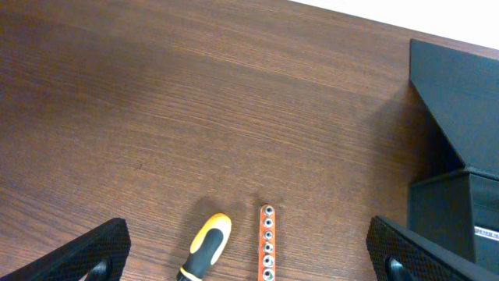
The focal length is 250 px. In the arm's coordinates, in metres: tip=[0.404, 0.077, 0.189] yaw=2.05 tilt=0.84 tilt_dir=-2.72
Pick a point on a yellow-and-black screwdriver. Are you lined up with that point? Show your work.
Yellow-and-black screwdriver: at (212, 237)
Where the gripper would land if lowered vertically: (236, 237)
Error right in the image ≈ -0.024 m
Error up in the image ≈ -0.001 m
Image right, in the arm's axes = (cos(yaw), sin(yaw)) = (cos(2.05), sin(2.05)) = (-0.461, 0.887)
Image up, in the arm's axes = (-sin(yaw), cos(yaw)) = (-0.887, -0.461)
Move = error right × image right + error up × image up = -0.024 × (-0.461, 0.887) + (-0.001) × (-0.887, -0.461) = (0.012, -0.021) m
New position = tip + move = (0.404, 0.077) + (0.012, -0.021) = (0.416, 0.056) m
Length of the move = √(0.012² + (-0.021)²) = 0.024 m
Lined up (within 0.02 m)? 0.024 ≥ 0.02, so no
